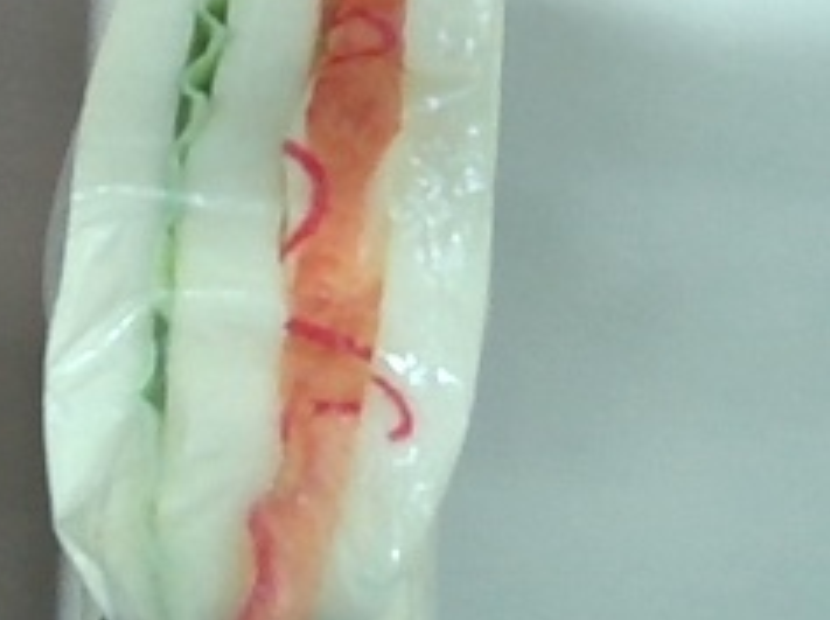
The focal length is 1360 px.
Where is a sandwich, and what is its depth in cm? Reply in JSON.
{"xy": [278, 302], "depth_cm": 13.0}
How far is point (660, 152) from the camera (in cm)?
29.4
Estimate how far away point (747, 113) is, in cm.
29.1
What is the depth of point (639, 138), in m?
0.29
